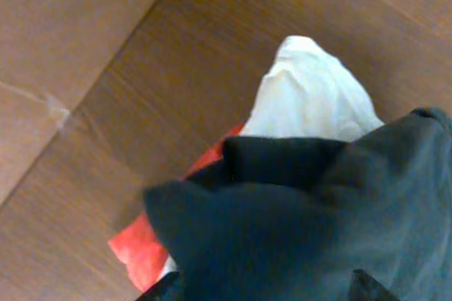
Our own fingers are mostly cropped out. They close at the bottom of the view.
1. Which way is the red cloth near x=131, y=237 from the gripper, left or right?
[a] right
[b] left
b
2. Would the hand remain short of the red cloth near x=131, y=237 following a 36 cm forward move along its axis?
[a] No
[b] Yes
a
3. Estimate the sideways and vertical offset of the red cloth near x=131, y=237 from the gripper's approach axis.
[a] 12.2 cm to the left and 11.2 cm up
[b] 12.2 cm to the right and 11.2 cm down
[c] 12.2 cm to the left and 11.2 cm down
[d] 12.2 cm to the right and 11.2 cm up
c
